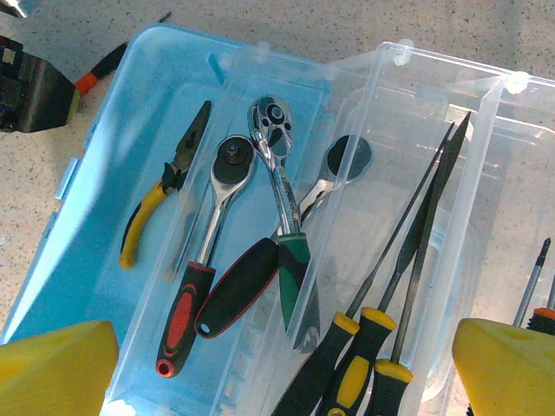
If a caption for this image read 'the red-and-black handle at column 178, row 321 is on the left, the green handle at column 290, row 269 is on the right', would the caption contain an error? no
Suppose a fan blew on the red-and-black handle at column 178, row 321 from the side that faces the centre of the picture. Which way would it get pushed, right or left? left
